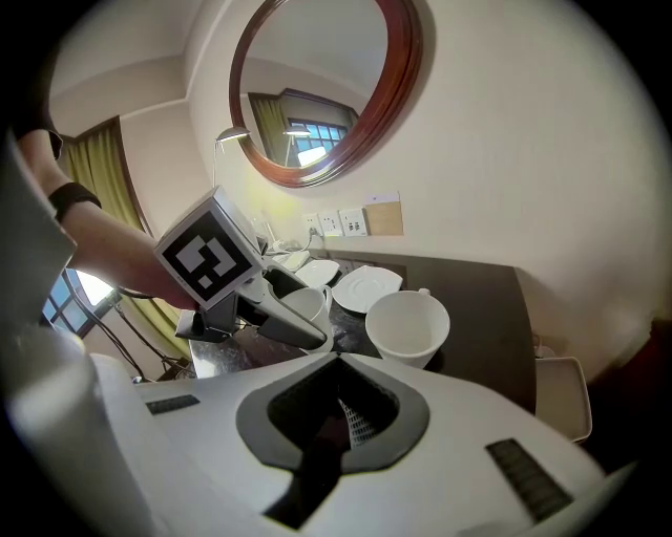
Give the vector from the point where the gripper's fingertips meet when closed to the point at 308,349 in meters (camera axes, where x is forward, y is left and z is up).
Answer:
(0.066, 0.028, -0.039)

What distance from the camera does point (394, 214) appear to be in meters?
0.39

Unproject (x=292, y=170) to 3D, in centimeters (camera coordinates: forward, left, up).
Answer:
(47.7, 15.6, 34.6)

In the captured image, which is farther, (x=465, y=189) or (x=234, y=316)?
(x=465, y=189)

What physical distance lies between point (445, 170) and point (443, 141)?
0.06 metres

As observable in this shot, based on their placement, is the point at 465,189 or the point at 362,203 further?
the point at 362,203

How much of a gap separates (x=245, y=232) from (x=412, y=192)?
0.37 m

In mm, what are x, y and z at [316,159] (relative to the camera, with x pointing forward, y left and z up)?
(407, 63, 328)

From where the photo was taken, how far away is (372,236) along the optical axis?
469mm

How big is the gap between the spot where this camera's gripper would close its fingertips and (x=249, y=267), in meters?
0.08

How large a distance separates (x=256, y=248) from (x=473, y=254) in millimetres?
437

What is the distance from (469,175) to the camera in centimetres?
23.7

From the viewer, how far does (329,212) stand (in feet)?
1.68

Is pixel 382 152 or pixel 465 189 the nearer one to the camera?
pixel 465 189

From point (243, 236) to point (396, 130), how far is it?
385 mm

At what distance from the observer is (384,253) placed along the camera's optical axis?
470 millimetres

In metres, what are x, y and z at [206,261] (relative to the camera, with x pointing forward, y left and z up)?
(0.094, 0.094, 0.007)

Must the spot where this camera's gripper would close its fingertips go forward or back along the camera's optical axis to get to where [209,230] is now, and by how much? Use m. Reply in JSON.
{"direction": "back", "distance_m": 0.018}

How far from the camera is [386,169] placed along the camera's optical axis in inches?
13.23

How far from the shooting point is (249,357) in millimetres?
271

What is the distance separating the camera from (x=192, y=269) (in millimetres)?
91

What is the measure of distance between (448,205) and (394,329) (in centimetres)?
30.5

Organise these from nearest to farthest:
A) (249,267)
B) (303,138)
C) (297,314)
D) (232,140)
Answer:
1. (249,267)
2. (297,314)
3. (303,138)
4. (232,140)

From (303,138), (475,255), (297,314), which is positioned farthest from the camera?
(303,138)

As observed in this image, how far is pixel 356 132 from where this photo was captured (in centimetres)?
30.1

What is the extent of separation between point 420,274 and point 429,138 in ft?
0.98

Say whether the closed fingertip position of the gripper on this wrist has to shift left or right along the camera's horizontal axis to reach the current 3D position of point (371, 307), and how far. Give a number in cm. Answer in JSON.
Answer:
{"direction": "right", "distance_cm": 4.4}
